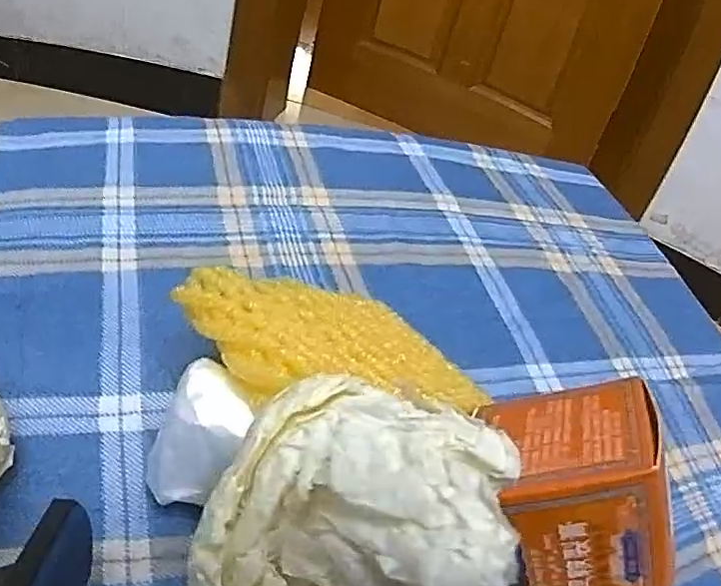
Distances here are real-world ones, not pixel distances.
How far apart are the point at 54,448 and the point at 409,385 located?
97mm

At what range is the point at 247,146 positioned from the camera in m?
0.284

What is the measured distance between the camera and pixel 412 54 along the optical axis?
1.504 metres

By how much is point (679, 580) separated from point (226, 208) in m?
0.222

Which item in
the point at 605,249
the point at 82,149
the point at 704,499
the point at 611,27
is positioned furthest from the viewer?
the point at 611,27

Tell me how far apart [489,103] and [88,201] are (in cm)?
140.2

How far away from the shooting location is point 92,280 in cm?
19.7

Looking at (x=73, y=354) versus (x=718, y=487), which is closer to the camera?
(x=73, y=354)

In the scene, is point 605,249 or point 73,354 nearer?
point 73,354

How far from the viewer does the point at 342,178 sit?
286 millimetres

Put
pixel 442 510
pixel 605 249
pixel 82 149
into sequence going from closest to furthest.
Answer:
pixel 442 510 → pixel 82 149 → pixel 605 249

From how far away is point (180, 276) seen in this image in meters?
0.211

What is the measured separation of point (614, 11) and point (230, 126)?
1.285m

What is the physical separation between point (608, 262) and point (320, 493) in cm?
26.1

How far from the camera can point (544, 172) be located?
36.5cm

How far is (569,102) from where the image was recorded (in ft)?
4.597

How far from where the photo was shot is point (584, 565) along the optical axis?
117 mm

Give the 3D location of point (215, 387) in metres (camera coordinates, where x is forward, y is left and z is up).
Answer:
(0.137, 0.033, -0.022)

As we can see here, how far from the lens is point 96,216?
221mm

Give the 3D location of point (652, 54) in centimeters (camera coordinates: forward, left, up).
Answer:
(119.5, -66.7, 53.7)

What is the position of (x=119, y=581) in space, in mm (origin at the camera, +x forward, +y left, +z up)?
(127, 56, -69)
